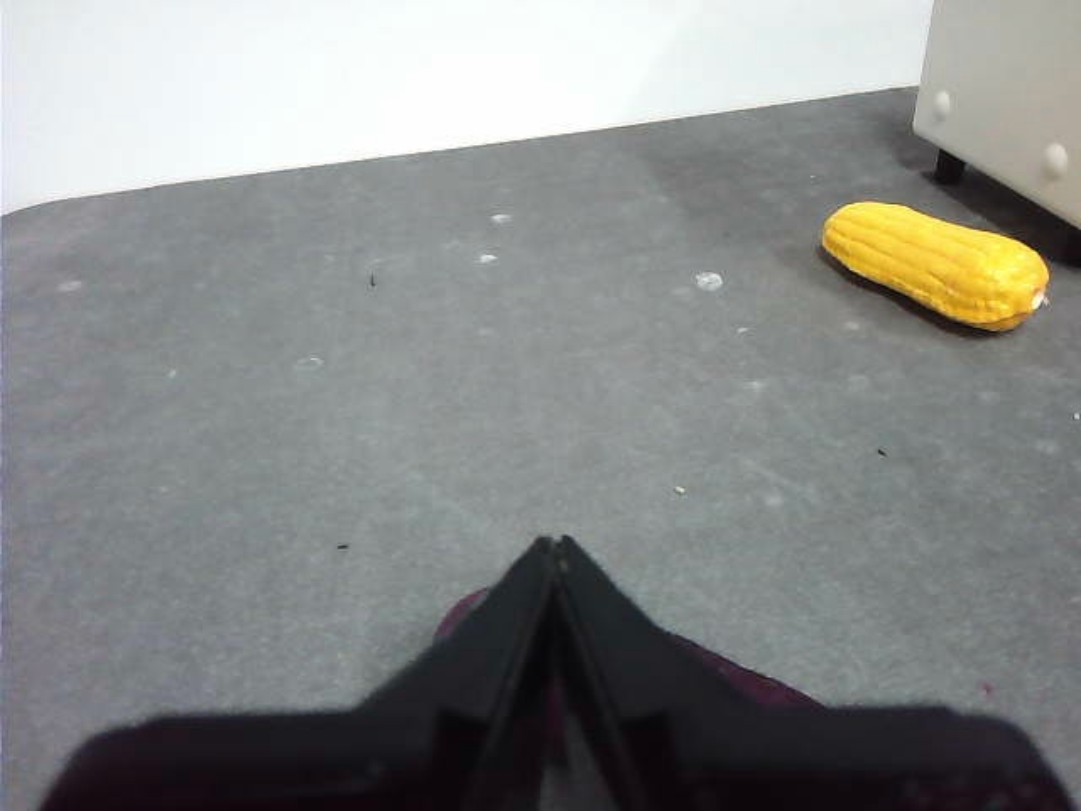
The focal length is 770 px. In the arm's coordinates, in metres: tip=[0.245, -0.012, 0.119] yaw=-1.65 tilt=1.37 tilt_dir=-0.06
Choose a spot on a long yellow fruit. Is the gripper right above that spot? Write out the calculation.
Long yellow fruit: pixel (977, 277)
Going straight down, the gripper lands: below the image
Gap right in the image: about 0.192 m
Gap up in the image: about 0.250 m
Image right, in the arm's axes = (cos(yaw), sin(yaw)) = (cos(-1.65), sin(-1.65)) = (-0.079, -0.997)
Image up, in the arm's axes = (-sin(yaw), cos(yaw)) = (0.997, -0.079)
Move = gap right * image right + gap up * image up = 0.192 * (-0.079, -0.997) + 0.250 * (0.997, -0.079) = (0.234, -0.211) m
Target = tip + move = (0.245, -0.012) + (0.234, -0.211) = (0.479, -0.223) m
Distance to move = sqrt(0.234^2 + (-0.211)^2) = 0.315 m
Lined up (within 0.02 m)? 0.315 >= 0.02, so no
